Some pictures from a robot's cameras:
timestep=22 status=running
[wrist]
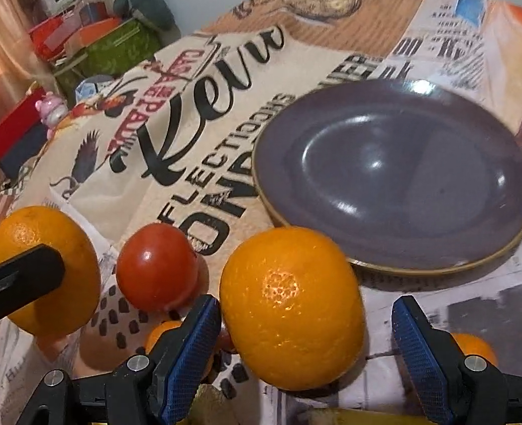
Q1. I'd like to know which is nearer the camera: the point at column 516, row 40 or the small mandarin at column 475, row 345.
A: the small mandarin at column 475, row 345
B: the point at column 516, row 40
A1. A: the small mandarin at column 475, row 345

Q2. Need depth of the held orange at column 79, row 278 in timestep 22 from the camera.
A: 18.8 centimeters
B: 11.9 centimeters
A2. B: 11.9 centimeters

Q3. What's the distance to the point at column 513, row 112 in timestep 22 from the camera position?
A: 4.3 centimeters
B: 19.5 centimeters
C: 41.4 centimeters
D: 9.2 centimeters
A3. B: 19.5 centimeters

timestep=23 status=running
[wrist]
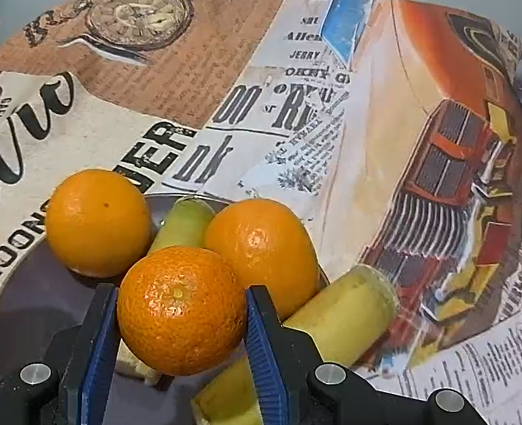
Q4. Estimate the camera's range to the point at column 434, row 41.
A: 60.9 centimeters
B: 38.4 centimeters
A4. B: 38.4 centimeters

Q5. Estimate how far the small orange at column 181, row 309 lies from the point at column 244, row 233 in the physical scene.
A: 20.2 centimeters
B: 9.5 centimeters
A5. B: 9.5 centimeters

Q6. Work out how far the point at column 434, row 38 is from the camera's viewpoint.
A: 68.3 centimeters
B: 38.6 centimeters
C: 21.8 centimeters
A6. B: 38.6 centimeters

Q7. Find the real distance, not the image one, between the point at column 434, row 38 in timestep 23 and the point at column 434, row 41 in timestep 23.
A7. 0.6 centimeters

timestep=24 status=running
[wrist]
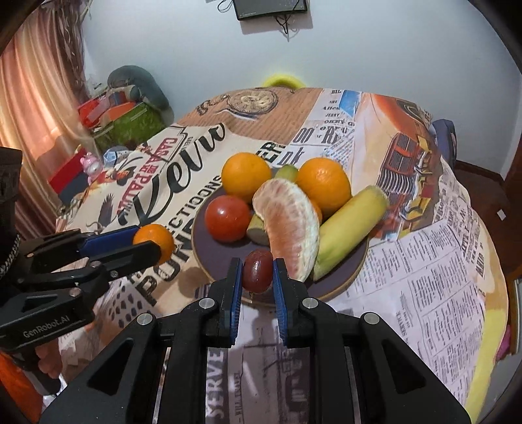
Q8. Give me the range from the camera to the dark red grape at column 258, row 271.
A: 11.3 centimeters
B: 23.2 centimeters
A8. A: 11.3 centimeters

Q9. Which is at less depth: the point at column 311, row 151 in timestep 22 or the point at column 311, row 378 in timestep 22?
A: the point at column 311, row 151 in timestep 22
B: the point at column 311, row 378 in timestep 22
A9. B: the point at column 311, row 378 in timestep 22

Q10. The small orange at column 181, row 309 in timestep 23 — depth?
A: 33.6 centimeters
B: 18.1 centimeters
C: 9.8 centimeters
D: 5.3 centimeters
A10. C: 9.8 centimeters

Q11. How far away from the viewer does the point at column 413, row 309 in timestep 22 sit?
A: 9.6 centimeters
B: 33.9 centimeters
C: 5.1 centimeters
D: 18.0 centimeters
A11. A: 9.6 centimeters

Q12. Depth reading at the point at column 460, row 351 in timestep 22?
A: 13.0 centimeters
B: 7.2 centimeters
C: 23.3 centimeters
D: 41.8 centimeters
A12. B: 7.2 centimeters

